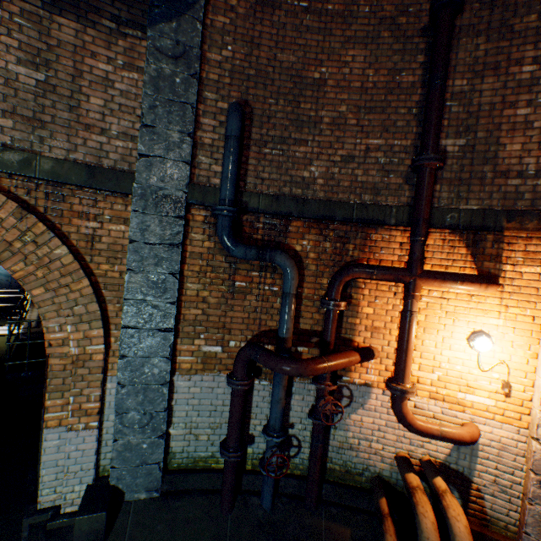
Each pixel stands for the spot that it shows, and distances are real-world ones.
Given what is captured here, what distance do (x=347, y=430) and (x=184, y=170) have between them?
450 centimetres

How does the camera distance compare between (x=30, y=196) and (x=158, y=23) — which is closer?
(x=30, y=196)

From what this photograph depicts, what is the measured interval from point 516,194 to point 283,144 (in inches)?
126

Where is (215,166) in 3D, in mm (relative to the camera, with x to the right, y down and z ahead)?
(-801, -1522, 3975)

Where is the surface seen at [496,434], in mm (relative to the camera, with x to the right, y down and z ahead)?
(3014, 2191, 3605)

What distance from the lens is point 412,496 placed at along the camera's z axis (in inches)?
127

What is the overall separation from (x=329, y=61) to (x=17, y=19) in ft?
12.8

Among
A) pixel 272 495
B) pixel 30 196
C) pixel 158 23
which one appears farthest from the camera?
pixel 272 495

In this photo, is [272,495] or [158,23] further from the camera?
[272,495]

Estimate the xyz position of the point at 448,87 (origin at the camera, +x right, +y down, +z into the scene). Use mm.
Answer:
(2500, -2571, 3801)

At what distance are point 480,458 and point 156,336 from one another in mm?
4714

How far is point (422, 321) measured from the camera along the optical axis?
390 cm

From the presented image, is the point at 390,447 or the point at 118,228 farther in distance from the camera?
the point at 390,447

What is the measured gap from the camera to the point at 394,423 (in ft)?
13.1

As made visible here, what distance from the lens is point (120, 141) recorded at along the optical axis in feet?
11.9

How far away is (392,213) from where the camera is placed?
388cm

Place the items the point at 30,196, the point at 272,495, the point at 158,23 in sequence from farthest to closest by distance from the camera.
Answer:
the point at 272,495
the point at 158,23
the point at 30,196

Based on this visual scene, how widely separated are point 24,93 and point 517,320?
6.72 metres

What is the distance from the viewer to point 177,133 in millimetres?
3645

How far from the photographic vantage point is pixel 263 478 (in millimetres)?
3949

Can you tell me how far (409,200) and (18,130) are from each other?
5.09 meters

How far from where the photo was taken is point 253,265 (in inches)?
162

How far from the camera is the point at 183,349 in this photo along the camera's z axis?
4.01 metres
